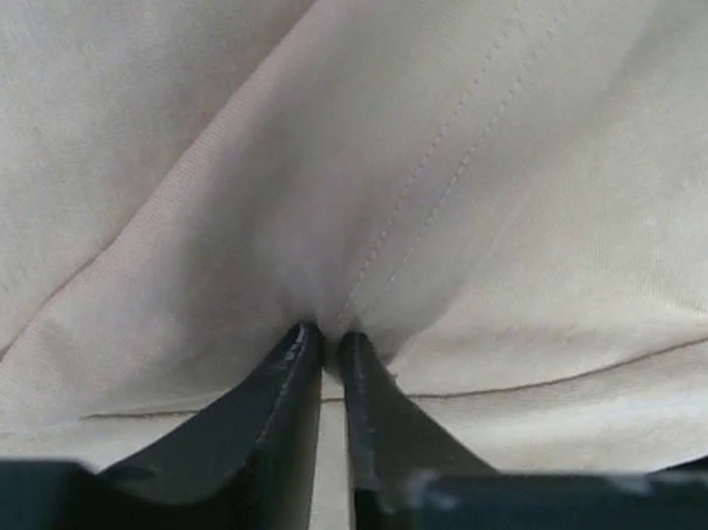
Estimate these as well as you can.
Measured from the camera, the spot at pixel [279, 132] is 5 inches away.
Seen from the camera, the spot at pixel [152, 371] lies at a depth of 5 inches.
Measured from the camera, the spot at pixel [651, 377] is 7 inches away.
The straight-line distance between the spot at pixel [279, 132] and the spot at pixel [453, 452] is 3 inches.
